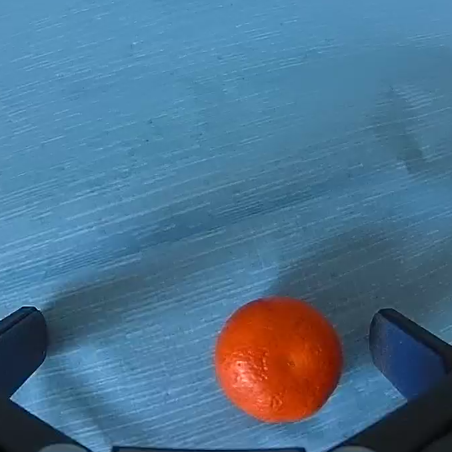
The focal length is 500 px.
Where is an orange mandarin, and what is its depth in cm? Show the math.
Position in the image: (278, 359)
Edge pixels: (214, 360), (343, 360)
Apparent span = 343 − 214 = 129 px
True span ≈ 3.5 cm
Distance from the camera = focal length × true span / apparent span = 500 × 3.5 / 129 = 13.6 cm
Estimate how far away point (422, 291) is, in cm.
15.4
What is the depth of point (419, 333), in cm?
11.3
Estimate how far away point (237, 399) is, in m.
0.127
